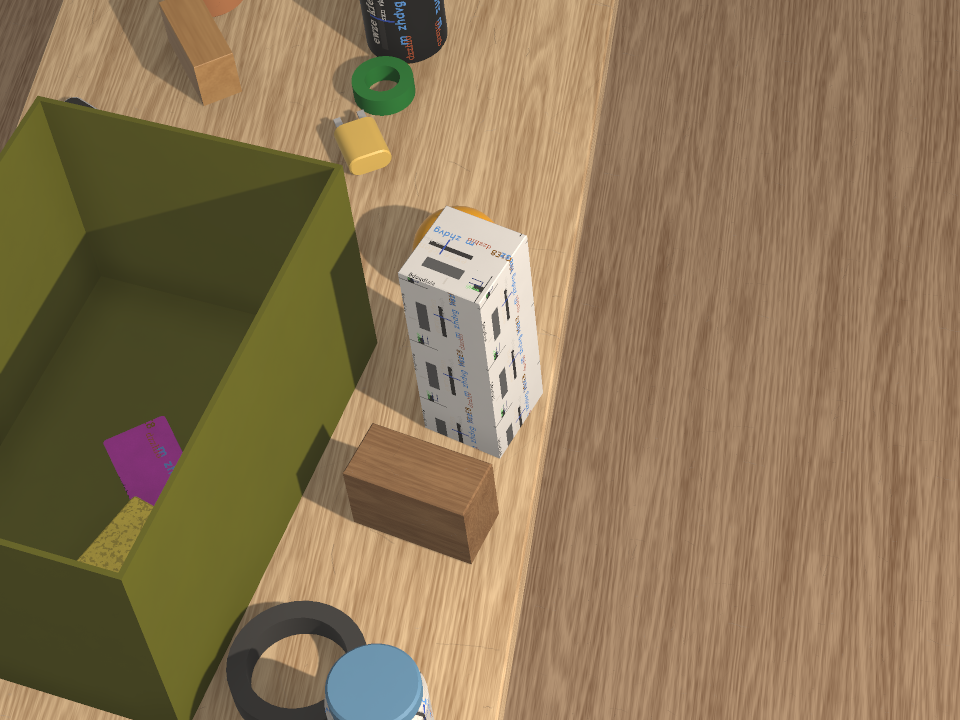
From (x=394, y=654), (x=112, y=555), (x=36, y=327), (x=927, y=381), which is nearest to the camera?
(x=394, y=654)

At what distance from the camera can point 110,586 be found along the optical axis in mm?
1470

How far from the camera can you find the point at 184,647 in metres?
1.59

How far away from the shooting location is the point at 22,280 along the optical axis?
1.77 meters

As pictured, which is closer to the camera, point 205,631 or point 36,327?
point 205,631

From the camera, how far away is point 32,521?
1.75 metres

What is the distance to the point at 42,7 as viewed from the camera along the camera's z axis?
3145 mm

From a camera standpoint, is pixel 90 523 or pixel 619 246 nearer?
pixel 90 523

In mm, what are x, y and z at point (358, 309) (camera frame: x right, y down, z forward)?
(-97, -40, 1772)

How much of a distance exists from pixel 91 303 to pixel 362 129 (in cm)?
28.3

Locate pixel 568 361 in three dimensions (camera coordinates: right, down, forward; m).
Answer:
(0.107, 0.002, 2.690)

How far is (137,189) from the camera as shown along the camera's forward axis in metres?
1.78

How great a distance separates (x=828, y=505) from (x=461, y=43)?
31.24 inches

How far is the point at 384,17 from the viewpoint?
6.485ft

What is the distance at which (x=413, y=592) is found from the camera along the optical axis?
1.69 m

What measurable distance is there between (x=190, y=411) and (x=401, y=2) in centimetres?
42.3

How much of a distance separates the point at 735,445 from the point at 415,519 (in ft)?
3.21
